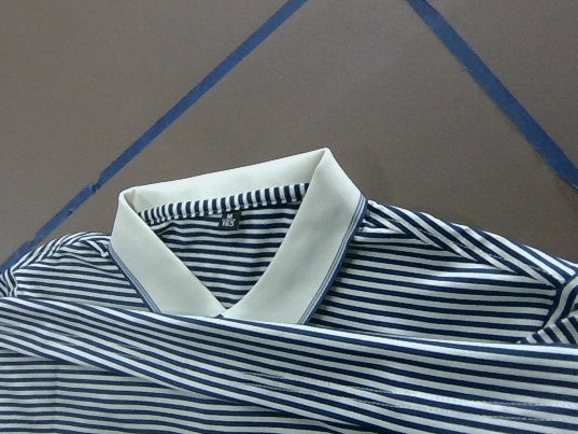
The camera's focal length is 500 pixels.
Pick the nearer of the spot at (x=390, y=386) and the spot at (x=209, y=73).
The spot at (x=390, y=386).

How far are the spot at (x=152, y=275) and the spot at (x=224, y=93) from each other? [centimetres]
13.9 centimetres.

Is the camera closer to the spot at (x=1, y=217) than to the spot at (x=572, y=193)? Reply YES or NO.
NO.

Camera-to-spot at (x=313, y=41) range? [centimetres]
32.9 centimetres.

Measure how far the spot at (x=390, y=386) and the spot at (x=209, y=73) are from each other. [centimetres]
24.2 centimetres.

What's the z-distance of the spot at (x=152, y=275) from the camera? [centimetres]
35.6 centimetres.

